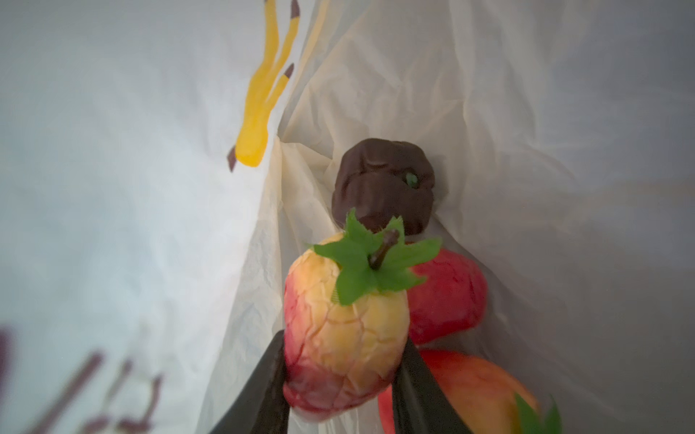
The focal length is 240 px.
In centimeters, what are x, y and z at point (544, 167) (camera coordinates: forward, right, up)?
(12.5, 10.5, 2.1)

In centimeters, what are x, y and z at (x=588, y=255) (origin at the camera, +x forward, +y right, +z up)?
(10.9, 11.1, -1.9)

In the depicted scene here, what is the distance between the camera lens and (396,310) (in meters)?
0.08

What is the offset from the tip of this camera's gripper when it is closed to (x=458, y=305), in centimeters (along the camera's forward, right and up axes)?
(1.9, 5.4, 0.9)

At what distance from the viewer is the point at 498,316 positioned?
0.12 m

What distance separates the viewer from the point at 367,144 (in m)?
0.14

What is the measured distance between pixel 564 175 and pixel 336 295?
0.416 feet

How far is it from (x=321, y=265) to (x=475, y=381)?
74mm

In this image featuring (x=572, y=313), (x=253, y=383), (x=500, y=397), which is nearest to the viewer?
(x=253, y=383)

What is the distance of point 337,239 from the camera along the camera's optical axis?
86 mm

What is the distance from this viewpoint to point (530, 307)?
11.8 cm

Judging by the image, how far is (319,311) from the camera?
0.07 metres

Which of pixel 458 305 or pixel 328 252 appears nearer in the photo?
pixel 328 252

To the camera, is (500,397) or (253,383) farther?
(500,397)

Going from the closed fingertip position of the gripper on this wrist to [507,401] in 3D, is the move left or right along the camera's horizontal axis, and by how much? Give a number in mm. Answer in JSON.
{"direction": "right", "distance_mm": 58}

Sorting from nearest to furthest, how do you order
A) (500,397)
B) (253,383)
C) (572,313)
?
(253,383)
(500,397)
(572,313)

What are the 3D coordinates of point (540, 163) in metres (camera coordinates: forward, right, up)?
(0.127, 0.104, 0.023)

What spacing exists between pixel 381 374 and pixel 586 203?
0.395ft

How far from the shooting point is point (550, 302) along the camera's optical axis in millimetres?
114

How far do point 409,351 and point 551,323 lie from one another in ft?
0.28

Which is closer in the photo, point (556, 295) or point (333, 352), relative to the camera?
point (333, 352)

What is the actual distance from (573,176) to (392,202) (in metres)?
0.09

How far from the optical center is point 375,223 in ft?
0.42

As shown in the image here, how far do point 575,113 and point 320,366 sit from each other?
0.16 metres

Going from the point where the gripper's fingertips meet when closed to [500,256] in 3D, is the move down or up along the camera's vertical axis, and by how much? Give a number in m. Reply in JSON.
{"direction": "up", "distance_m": 0.028}

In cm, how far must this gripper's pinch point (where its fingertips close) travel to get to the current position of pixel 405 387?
3.3

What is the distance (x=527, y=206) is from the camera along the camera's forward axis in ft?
0.42
